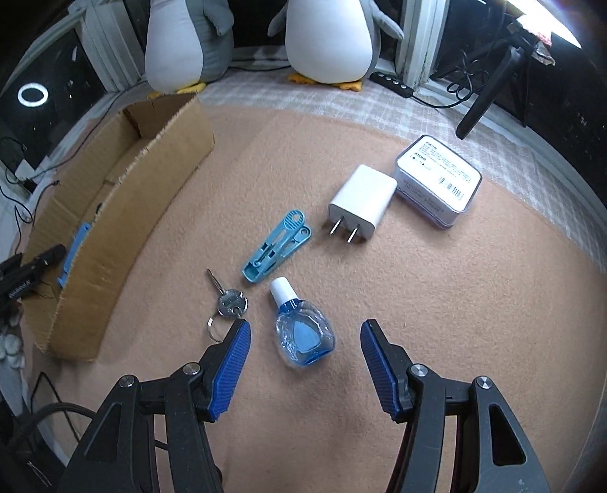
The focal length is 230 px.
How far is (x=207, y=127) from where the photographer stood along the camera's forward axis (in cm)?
18.3

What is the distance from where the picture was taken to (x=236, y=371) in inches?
3.60

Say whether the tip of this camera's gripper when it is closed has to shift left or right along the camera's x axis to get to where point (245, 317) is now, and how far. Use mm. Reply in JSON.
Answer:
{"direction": "left", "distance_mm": 41}

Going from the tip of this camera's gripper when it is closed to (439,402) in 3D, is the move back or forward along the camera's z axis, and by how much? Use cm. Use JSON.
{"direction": "back", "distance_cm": 7.3}

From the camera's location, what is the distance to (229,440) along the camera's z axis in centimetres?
11.9

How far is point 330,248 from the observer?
0.164 m

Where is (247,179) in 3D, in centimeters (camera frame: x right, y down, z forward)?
(-5.0, -7.3, 19.1)

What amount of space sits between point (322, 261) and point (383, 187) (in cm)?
6.9

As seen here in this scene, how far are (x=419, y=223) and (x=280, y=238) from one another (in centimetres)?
10.9

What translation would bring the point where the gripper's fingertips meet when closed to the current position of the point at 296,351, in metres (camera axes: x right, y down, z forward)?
(-0.006, 0.016, 0.003)

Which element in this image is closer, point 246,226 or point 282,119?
point 246,226

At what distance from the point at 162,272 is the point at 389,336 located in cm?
17.7

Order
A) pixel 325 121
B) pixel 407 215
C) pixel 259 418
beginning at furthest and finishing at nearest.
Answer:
pixel 325 121, pixel 407 215, pixel 259 418

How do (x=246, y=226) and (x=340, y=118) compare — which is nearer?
(x=246, y=226)

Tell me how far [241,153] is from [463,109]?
33.1 cm

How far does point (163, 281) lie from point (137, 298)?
31 mm

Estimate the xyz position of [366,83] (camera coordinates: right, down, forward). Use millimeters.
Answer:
(90, -262, 257)

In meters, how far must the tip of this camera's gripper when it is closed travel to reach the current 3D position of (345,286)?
0.042

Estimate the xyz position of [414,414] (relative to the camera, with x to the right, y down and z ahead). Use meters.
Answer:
(0.034, 0.047, 0.055)

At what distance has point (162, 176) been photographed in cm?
15.9

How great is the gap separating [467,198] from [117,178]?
37.0 cm

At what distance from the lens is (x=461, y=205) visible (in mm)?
145

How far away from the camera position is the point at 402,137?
0.686 ft

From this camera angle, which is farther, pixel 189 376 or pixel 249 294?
pixel 249 294

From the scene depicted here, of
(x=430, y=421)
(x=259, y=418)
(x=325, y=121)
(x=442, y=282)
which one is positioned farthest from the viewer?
(x=325, y=121)

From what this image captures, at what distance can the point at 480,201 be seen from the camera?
17.5 centimetres

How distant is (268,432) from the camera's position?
0.122m
